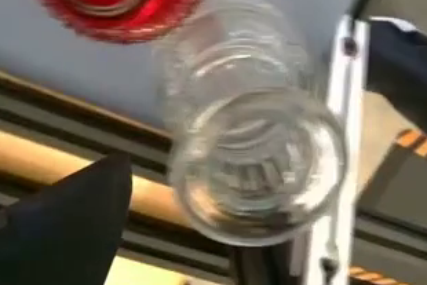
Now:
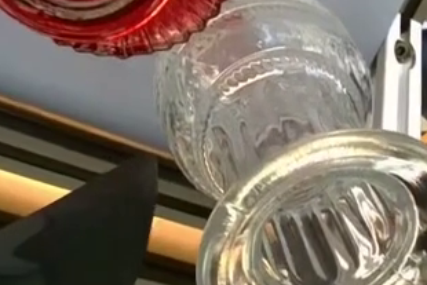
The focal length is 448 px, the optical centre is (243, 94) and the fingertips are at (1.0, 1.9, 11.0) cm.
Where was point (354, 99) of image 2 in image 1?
[291, 77]
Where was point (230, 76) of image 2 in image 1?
[202, 59]
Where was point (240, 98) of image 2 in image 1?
[207, 75]
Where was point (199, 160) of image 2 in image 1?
[179, 121]
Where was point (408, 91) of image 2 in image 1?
[351, 78]
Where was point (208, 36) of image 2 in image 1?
[187, 31]
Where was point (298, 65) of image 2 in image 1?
[251, 52]
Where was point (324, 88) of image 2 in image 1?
[268, 69]
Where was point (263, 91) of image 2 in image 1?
[224, 70]
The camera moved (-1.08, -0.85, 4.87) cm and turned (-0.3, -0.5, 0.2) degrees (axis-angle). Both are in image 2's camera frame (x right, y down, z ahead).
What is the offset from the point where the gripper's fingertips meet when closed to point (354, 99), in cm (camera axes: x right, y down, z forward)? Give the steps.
In image 1: (291, 77)
Lens distortion: small
Without the rotation = (291, 77) rotated by (0.3, 0.5, -0.2) degrees = (295, 74)
Disparity in x = 295 - 354 = -59 px
Pixels from centre = 295 - 243 = 52 px
Depth = (focal length * move right - pixels from centre * move ahead) / disparity = (448 * (-1.08) - 52 * 4.87) / (-59) = (-483.84 - 253.24) / (-59) = -737.08 / (-59) = 12.5 cm
Right of the camera = (x - centre x) * depth / focal length = (354 - 243) * 12.5 / 448 = 3.1 cm
Down from the camera = (y - centre y) * depth / focal length = (99 - 94) * 12.5 / 448 = 0.1 cm
From the fingertips = (right, down, depth) - fingertips = (3.1, 0.1, 12.5) - (1.0, 1.9, 11.0) = (2.1, -1.8, 1.5) cm
Between the fingers? no
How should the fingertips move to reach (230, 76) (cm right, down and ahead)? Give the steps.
In image 1: (202, 59)
Lens distortion: small
Without the rotation = (202, 59) rotated by (0.3, 0.5, -0.2) degrees = (206, 57)
Disparity in x = 206 - 230 = -24 px
Pixels from centre = 206 - 243 = -37 px
Depth = (focal length * move right - pixels from centre * move ahead) / disparity = (448 * (-1.08) - (-37) * 4.87) / (-24) = (-483.84 - (-180.19)) / (-24) = -303.65 / (-24) = 12.7 cm
Right of the camera = (x - centre x) * depth / focal length = (230 - 243) * 12.7 / 448 = -0.4 cm
Down from the camera = (y - centre y) * depth / focal length = (76 - 94) * 12.7 / 448 = -0.5 cm
From the fingertips = (right, down, depth) - fingertips = (-0.4, -0.5, 12.7) - (1.0, 1.9, 11.0) = (-1.4, -2.4, 1.7) cm
Between the fingers? no
